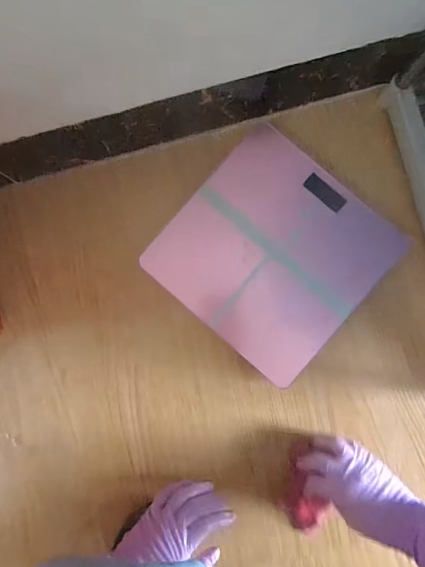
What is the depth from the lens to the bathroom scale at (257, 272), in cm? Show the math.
Edge pixels: (337, 179), (207, 327)
Physical size across the view ~ 25.6 cm
Size in the image = sqrt((337 - 207)**2 + (327 - 179)**2) = 197 px
Focal length ~ 360 px
Distance from the camera = focal length * physical size / size in the image = 360 * 25.6 / 197 = 46.8 cm
